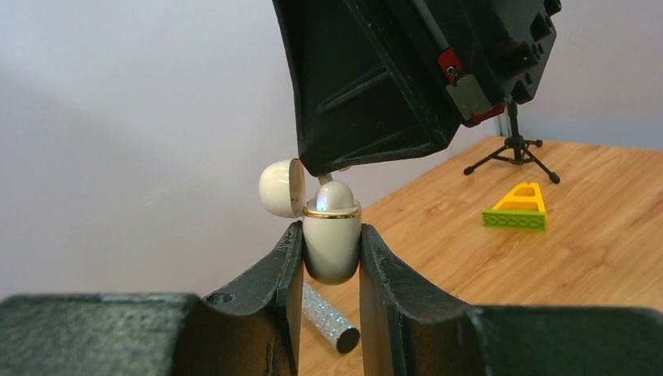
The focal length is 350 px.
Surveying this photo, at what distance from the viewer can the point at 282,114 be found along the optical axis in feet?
2.247

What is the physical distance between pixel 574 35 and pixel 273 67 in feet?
2.081

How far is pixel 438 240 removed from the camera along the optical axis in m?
0.613

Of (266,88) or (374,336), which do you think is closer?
(374,336)

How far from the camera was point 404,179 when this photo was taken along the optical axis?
85.6 centimetres

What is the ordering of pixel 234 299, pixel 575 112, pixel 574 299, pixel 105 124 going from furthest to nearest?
pixel 575 112 → pixel 105 124 → pixel 574 299 → pixel 234 299

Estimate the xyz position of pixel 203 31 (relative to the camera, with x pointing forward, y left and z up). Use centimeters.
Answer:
(59.2, 21.8, 26.5)

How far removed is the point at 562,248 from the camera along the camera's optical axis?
0.497 metres

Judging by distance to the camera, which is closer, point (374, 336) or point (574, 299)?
point (374, 336)

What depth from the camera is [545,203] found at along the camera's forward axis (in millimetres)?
606

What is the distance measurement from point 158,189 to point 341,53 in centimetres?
58.8

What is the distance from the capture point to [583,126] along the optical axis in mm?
781

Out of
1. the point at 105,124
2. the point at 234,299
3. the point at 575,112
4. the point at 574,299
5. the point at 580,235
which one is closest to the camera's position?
the point at 234,299

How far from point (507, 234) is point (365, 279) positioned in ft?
1.758

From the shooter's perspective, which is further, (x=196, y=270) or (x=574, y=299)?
(x=196, y=270)

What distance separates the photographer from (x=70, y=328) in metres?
0.032

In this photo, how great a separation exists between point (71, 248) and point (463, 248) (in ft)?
2.105

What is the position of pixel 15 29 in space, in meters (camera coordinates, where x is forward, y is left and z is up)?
(0.486, 0.436, 0.219)

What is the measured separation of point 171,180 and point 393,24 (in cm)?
61.1

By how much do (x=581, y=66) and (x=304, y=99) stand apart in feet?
2.784

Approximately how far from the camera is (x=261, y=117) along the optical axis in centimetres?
66.7

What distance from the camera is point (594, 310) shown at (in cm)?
3.4

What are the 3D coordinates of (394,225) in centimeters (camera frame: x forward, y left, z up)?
(70.5, -12.9, -7.5)
